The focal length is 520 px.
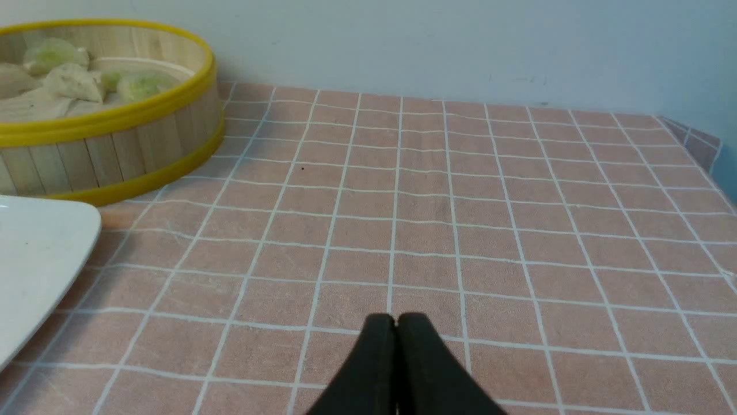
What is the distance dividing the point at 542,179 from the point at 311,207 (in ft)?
0.69

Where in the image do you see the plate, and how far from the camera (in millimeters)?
(40,253), 348 millimeters

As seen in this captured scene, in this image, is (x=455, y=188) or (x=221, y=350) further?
(x=455, y=188)

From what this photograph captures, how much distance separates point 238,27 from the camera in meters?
0.57

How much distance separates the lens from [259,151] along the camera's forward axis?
19.29 inches

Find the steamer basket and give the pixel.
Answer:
(115, 150)

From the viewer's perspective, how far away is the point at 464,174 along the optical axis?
0.47 meters

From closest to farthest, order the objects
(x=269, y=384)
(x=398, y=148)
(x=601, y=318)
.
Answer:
(x=269, y=384) → (x=601, y=318) → (x=398, y=148)

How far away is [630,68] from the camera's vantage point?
0.57 metres

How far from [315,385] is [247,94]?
1.313 feet

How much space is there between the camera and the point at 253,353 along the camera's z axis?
0.977 feet

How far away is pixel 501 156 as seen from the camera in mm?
502

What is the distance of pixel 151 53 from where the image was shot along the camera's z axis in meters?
0.56

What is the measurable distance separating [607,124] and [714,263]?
0.767 ft

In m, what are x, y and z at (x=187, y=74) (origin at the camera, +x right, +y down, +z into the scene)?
(-0.197, -0.146, 0.540)

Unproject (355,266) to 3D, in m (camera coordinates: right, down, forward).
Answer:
(-0.017, 0.034, 0.362)

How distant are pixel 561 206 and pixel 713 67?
28.9 centimetres

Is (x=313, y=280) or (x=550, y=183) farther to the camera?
(x=550, y=183)

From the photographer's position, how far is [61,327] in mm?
306
